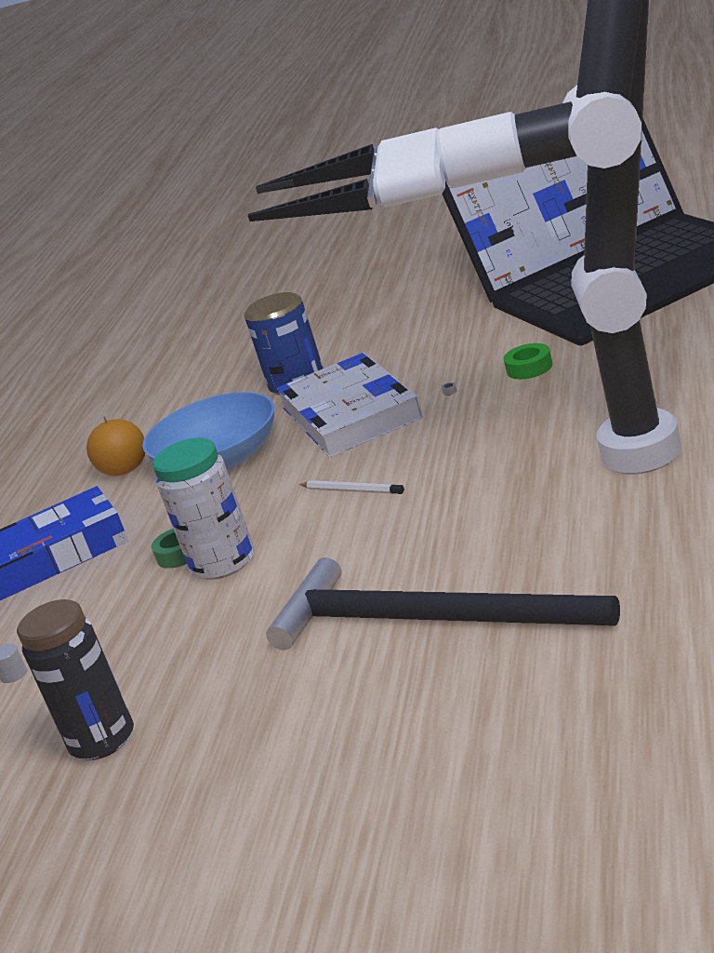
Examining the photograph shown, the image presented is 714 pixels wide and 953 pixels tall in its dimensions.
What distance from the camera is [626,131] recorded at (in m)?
1.244

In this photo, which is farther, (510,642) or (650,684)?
(510,642)

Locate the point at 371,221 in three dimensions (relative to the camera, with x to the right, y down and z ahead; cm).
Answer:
(2.3, -40.3, 233.2)

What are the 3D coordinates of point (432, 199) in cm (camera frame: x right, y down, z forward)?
(12.1, -44.1, 234.6)

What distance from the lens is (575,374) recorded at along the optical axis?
1.666 m

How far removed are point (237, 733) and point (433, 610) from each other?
0.202 meters

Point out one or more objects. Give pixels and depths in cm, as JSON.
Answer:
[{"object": "hammer", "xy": [429, 606], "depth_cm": 129.8}, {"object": "cylinder", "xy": [11, 664], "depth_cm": 140.8}]

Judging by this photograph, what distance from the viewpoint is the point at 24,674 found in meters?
1.422

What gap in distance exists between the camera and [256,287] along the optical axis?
7.256 ft

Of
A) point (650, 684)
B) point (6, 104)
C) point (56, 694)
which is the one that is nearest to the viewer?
point (650, 684)

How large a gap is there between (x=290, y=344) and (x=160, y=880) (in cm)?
83.1

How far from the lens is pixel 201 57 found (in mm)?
3907

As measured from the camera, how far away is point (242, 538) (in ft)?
4.838

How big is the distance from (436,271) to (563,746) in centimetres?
106.8

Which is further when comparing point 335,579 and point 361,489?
point 361,489

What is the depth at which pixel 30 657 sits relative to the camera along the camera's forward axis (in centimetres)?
121.9

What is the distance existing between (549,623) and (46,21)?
456.4 centimetres

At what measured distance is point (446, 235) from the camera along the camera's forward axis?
2.181 m
